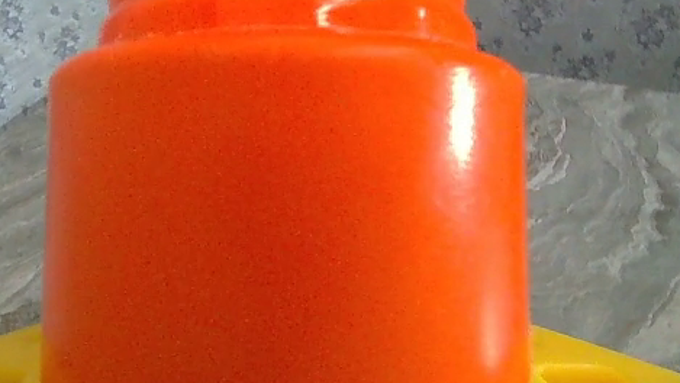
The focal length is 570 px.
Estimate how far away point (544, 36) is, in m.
0.630
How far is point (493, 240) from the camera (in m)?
0.050
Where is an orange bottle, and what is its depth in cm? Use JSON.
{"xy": [287, 263], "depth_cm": 4.3}
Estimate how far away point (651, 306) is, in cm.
35.1
